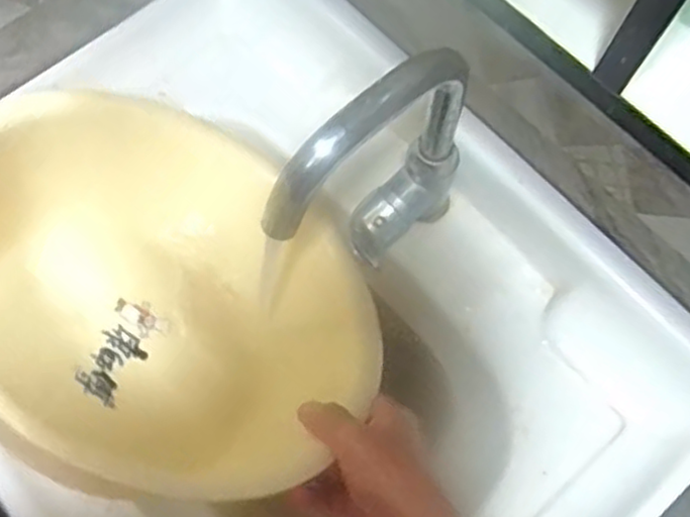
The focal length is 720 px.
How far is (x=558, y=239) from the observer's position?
62.7cm

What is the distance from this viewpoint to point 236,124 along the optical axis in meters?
0.71

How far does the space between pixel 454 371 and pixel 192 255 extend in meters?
0.24

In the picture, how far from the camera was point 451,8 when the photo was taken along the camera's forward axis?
1.841ft

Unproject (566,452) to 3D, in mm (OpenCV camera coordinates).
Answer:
(174, 154, 577)

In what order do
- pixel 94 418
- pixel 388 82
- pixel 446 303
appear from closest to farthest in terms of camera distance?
pixel 388 82 < pixel 94 418 < pixel 446 303

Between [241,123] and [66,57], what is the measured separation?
0.571 ft

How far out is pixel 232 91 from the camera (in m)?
0.70

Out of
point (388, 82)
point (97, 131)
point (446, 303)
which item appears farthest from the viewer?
point (446, 303)

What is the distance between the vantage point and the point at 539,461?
0.57m

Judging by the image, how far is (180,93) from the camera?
0.69 meters

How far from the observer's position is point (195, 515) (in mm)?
558

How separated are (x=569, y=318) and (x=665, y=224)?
125 mm

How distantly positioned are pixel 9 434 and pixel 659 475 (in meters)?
0.45

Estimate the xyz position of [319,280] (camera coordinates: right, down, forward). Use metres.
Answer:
(-0.020, 0.017, 0.569)

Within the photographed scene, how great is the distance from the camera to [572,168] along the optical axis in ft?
1.85

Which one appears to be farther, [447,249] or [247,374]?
[447,249]

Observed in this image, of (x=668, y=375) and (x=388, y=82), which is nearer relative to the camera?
(x=388, y=82)

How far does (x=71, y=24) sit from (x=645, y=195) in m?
0.49

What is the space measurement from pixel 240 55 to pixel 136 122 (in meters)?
0.19

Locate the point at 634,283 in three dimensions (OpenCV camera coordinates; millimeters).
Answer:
(238, 20, 603)

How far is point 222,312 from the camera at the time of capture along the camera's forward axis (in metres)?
0.59

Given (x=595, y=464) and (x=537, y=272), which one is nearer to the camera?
(x=595, y=464)
